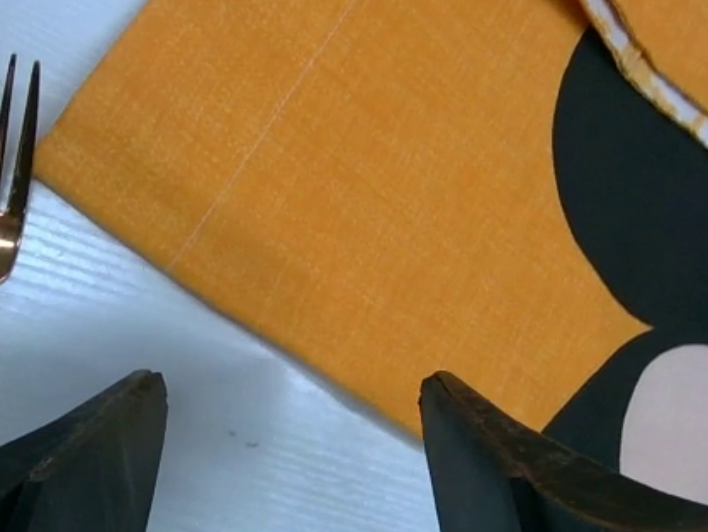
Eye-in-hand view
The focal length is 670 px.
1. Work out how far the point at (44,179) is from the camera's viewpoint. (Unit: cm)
approx. 17.1 cm
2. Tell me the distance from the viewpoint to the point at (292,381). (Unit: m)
approx. 0.193 m
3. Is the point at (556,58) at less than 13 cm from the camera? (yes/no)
no
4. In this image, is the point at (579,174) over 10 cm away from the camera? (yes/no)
yes
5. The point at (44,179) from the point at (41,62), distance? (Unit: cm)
approx. 3.1 cm
